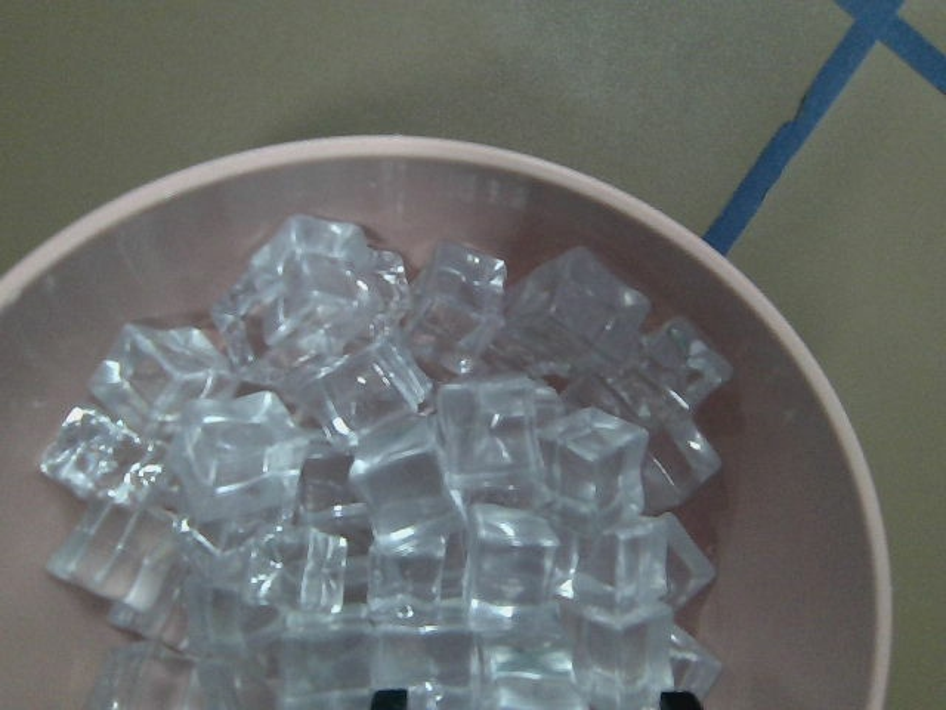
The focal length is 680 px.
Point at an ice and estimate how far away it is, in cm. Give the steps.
Position in the image: (454, 317)
Opposite edges: (412, 298), (501, 320)
Size in the image = √((501 − 412)² + (320 − 298)²) = 92 px
Actual size ≈ 2.2 cm
Distance from the camera = focal length × actual size / size in the image = 680 × 2.2 / 92 = 16.3 cm
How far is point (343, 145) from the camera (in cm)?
11.8
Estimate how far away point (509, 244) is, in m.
0.150
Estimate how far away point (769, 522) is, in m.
0.165
